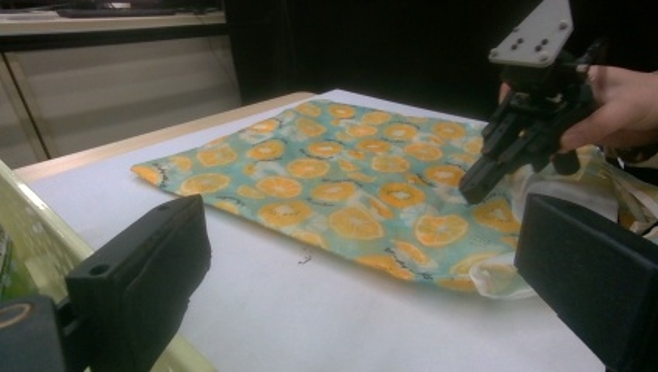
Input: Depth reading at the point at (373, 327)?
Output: ~0.215 m
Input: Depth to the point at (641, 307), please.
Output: ~0.061 m
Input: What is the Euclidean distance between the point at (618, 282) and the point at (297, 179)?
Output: ~0.317 m
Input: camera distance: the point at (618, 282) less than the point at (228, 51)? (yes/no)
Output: yes
